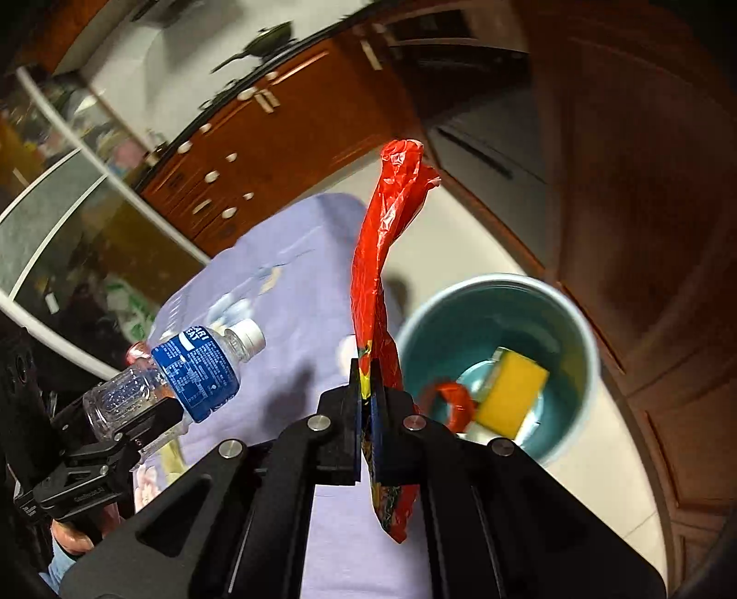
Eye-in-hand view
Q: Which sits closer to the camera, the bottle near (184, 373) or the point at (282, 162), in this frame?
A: The bottle near (184, 373).
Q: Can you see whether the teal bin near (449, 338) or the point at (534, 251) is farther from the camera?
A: The point at (534, 251).
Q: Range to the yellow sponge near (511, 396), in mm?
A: ~333 mm.
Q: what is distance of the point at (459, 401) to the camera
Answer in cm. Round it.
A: ~40 cm.
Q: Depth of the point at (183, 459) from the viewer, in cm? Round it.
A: ~32 cm.
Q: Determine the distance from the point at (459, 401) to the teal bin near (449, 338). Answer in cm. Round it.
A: ~11 cm.
